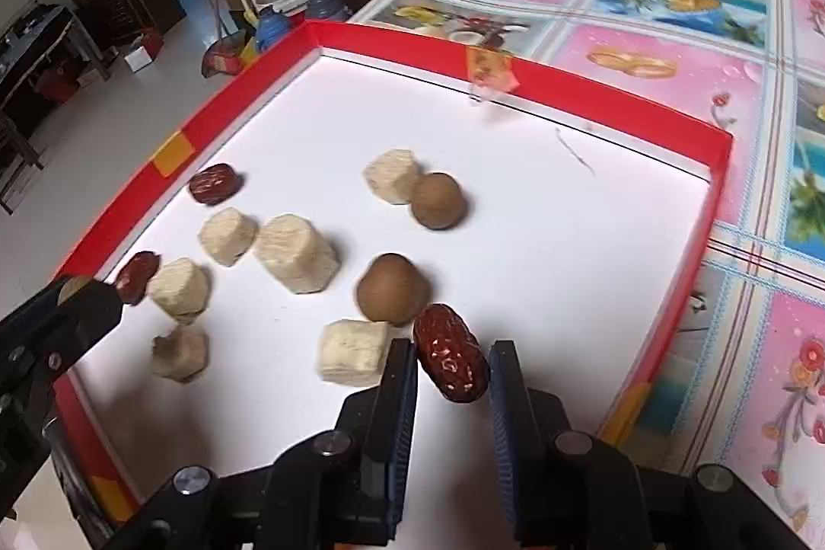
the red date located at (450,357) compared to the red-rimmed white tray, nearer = The red date
